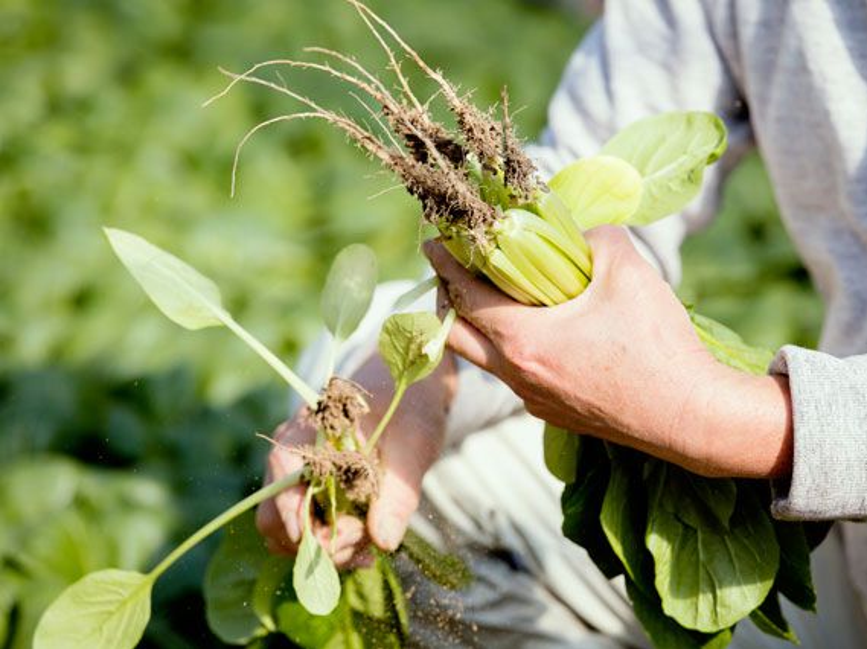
Operator: What is the distance between the ribbed cuff at pixel 847,437 and the plant stem at pixel 226,520, measured point to point?
Robot: 314 mm
Operator: Let me know the depth of the plant stem at pixel 226,520.
Robot: 1036 mm
Operator: How distant is pixel 559,335 from the leafy green vegetable at pixel 189,297?
Robot: 214 mm
Operator: Where along the depth axis is pixel 459,517, counting from the camera?
Robot: 1192 mm
